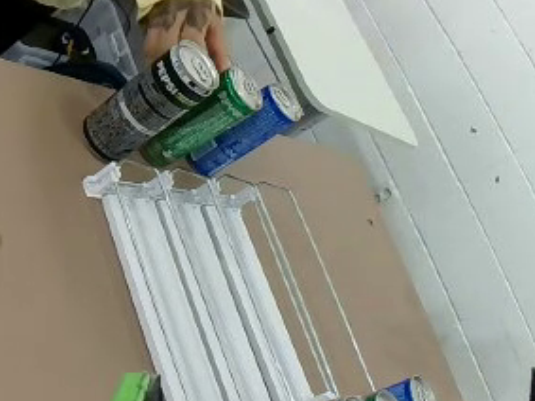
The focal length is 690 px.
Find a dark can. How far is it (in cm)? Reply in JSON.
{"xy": [180, 80], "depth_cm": 60.0}
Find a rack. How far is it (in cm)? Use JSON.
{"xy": [197, 241], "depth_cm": 70.8}
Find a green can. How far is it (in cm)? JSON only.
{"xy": [235, 99], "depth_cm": 67.2}
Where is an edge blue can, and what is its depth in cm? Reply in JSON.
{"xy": [411, 392], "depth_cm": 60.7}
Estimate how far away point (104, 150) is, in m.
0.652
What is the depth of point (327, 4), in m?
1.678
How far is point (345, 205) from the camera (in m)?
1.083
